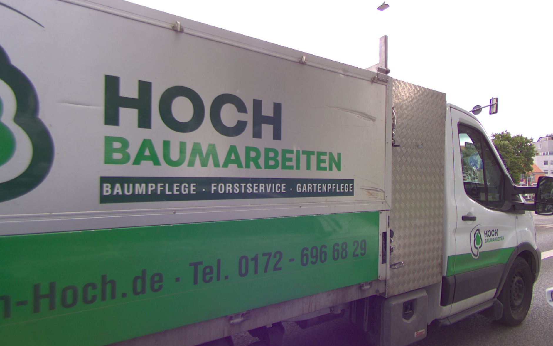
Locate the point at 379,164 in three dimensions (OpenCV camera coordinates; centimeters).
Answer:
(71, -6, 199)

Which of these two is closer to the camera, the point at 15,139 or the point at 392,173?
the point at 15,139

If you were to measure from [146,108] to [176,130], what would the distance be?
0.21 meters

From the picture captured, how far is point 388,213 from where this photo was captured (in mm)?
1997

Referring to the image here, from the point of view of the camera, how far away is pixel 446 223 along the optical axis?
2.37m

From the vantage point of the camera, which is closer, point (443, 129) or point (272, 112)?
point (272, 112)

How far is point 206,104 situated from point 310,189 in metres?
0.73

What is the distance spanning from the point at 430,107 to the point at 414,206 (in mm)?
765

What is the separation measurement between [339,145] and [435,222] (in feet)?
3.78

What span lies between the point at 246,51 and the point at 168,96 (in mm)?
385

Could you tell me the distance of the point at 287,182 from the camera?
4.97 feet

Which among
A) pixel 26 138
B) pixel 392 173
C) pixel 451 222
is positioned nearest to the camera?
pixel 26 138

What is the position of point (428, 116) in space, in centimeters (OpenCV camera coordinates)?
(125, -45, 237)

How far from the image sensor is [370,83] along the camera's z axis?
203 centimetres

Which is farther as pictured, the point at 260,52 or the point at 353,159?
the point at 353,159

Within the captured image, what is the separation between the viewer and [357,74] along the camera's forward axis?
5.99ft

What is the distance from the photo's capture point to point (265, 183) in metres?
1.32

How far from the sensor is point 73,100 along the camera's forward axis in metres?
1.15

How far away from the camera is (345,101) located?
1.76 metres

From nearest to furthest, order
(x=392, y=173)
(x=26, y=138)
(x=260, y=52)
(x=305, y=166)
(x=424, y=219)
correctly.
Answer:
(x=26, y=138) → (x=260, y=52) → (x=305, y=166) → (x=392, y=173) → (x=424, y=219)

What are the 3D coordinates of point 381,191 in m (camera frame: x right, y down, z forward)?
(0.73, 0.12, 2.01)

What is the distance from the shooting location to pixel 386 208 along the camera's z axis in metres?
1.99

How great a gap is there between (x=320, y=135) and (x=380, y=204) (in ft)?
2.34
